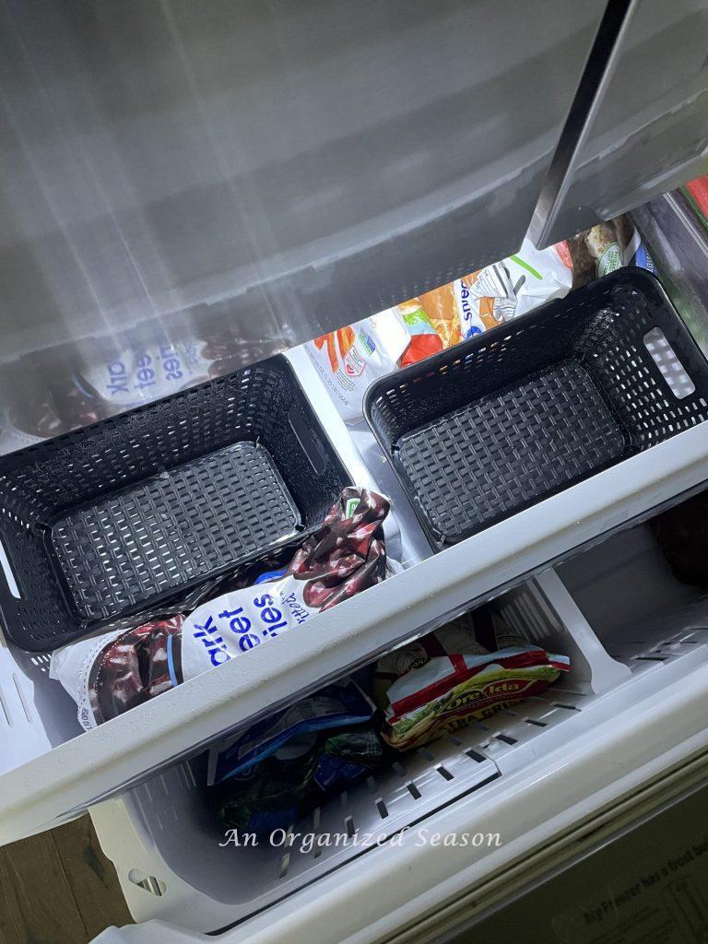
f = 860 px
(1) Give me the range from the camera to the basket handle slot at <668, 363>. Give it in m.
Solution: Estimated at 0.849 metres.
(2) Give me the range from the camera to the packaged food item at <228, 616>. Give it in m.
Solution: Estimated at 0.661 metres.
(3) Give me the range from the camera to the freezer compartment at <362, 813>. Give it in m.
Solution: Estimated at 0.693 metres.
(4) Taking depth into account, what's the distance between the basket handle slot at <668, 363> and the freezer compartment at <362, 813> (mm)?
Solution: Roughly 512 millimetres in a straight line.
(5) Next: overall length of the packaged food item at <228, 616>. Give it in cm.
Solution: I'd put the packaged food item at <228, 616> at 27.3 centimetres.
